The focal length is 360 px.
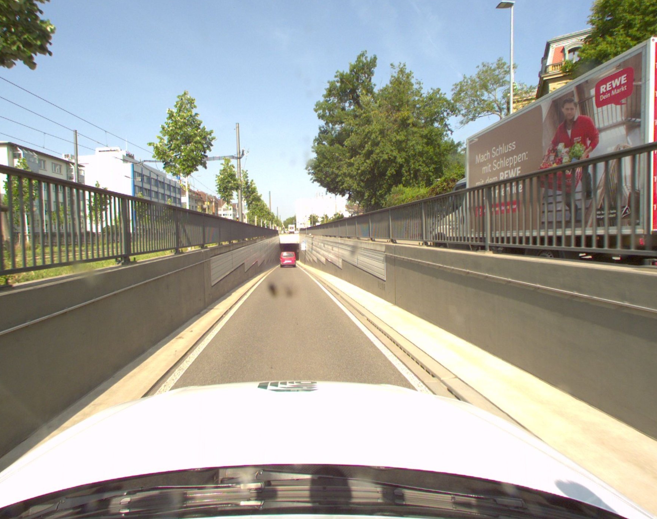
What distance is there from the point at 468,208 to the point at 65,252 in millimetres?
5770

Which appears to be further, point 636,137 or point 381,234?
point 381,234

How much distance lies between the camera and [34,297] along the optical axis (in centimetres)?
276

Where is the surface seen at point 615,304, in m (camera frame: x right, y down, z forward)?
(2.31, 0.35, 3.30)

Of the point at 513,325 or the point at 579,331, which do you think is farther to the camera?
the point at 513,325

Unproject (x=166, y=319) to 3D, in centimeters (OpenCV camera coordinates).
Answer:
(-285, 103, 605)

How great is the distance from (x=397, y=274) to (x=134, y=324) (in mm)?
6278

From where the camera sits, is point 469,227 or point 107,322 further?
point 469,227

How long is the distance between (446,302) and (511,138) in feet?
10.6

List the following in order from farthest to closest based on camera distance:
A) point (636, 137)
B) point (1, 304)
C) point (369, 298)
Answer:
point (369, 298) > point (636, 137) > point (1, 304)

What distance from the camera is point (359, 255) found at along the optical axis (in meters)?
14.0

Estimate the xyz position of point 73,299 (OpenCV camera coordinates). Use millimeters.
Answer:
(-2560, 401, 3336)

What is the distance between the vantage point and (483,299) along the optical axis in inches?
211

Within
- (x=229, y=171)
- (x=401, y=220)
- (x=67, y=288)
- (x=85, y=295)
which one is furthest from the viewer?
(x=229, y=171)

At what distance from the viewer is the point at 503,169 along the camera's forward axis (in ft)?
23.7

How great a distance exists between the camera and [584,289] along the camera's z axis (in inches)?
144

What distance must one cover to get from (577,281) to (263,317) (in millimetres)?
5893

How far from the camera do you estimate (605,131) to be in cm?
512

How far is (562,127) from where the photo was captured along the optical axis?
5.83m

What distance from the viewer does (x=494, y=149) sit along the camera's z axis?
7.54 meters

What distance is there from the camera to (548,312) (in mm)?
4110

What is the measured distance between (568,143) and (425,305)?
3.54 meters

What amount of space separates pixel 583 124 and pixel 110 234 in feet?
22.0
